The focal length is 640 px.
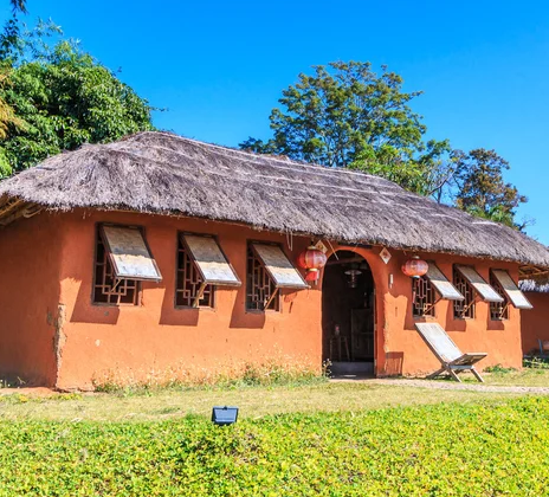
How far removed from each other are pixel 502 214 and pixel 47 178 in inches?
593

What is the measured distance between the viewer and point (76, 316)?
7918mm

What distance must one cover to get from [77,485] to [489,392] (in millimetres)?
5968

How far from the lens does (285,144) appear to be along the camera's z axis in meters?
26.4

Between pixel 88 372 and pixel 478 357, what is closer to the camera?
pixel 88 372

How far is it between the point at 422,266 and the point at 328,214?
6.84 feet

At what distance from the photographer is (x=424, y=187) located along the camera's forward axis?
22811mm

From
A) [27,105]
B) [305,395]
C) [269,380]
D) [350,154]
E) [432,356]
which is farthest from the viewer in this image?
[350,154]

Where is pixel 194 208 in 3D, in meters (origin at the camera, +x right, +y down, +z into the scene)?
(-1.05, -0.52, 8.45)

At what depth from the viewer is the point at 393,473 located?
457cm

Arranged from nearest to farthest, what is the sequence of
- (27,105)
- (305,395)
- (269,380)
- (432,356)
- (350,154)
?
(305,395)
(269,380)
(432,356)
(27,105)
(350,154)

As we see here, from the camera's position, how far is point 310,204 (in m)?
10.4

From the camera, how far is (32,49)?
16396 millimetres

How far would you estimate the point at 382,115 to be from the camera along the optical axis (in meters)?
26.5

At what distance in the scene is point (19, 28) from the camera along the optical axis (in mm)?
15508

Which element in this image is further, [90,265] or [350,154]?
[350,154]

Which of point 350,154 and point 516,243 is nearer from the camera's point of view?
point 516,243

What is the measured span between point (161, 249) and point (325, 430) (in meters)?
4.25

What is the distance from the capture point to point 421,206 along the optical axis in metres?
13.1

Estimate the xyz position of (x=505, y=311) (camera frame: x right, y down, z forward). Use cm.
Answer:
(476, 130, 1347)

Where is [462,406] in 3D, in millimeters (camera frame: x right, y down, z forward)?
(1930, 1626, 6747)

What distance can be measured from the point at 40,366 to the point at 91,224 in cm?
192

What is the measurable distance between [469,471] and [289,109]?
2321 centimetres
